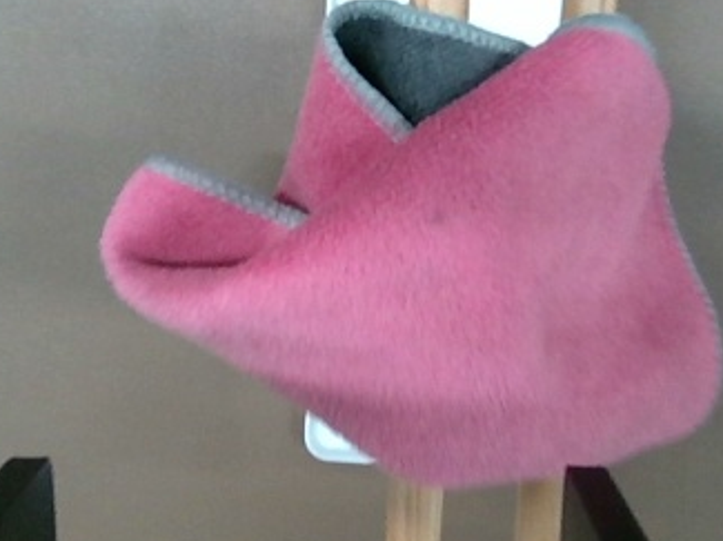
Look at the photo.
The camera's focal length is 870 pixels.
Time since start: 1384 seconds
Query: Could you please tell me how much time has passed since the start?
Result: 1384 seconds have passed since the start.
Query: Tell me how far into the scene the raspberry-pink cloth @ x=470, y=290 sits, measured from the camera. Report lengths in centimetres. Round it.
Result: 20 cm
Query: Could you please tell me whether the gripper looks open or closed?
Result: The gripper looks open, with its two dark fingers set well apart at the bottom of the photo.
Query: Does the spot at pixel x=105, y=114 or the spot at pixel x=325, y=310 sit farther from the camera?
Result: the spot at pixel x=105, y=114
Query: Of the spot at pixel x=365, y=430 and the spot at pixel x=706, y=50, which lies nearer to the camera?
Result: the spot at pixel x=365, y=430
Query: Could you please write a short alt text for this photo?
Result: A soft, crumpled cloth lies over pale wooden strips and a white object on a plain brownish-grey surface.
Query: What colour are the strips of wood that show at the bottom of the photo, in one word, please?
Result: Tan
